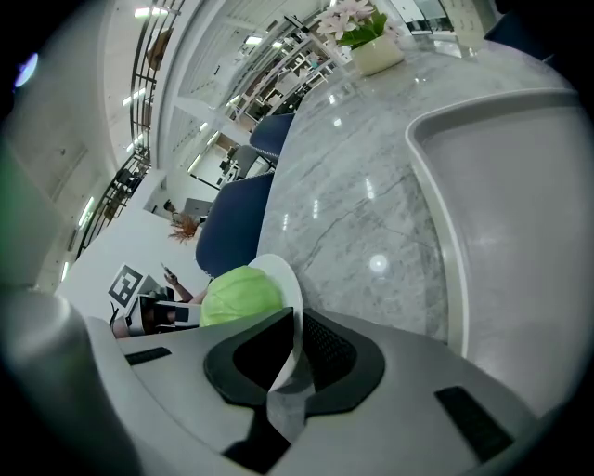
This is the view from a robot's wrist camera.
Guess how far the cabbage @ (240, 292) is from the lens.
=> 4.8 in.
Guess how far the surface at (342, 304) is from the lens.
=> 4.2 in.
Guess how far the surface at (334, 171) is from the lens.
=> 6.7 in.
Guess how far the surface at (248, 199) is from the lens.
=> 16.1 in.
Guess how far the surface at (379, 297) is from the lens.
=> 3.5 in.
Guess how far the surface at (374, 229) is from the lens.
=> 4.3 in.
